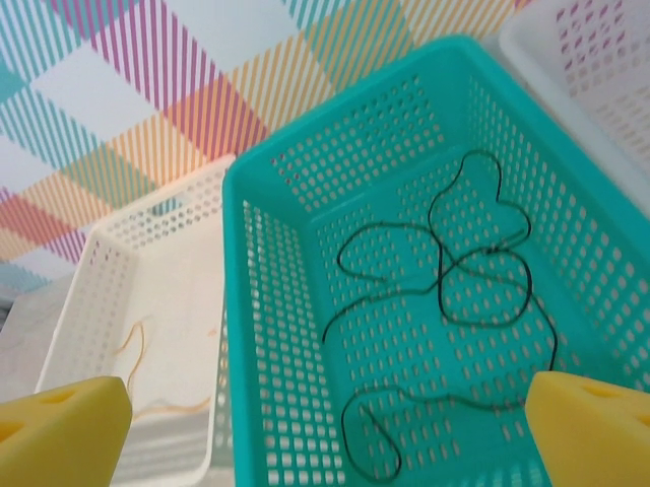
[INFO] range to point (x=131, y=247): 57.9 cm
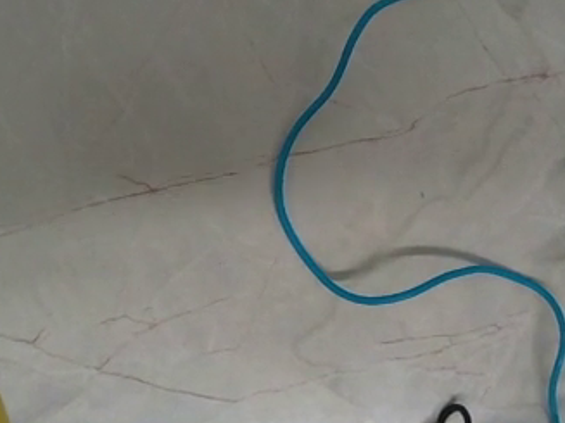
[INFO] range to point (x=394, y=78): 15.2 cm
